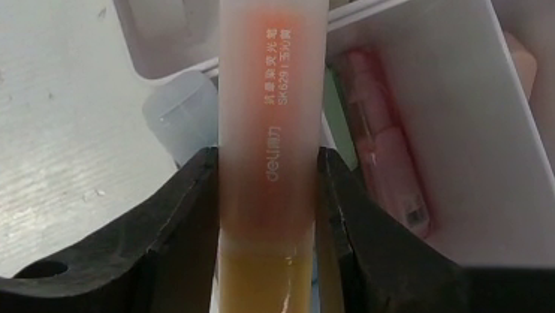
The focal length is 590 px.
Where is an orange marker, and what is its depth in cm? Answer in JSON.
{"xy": [273, 123], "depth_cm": 13.1}
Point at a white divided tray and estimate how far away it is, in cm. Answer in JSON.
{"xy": [546, 184], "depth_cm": 15.8}
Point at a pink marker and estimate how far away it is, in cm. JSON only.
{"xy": [385, 140], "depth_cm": 24.9}
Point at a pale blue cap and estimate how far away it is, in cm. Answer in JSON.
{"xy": [180, 116], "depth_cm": 17.6}
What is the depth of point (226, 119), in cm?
13.4
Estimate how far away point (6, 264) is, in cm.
24.1
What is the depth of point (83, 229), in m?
0.246
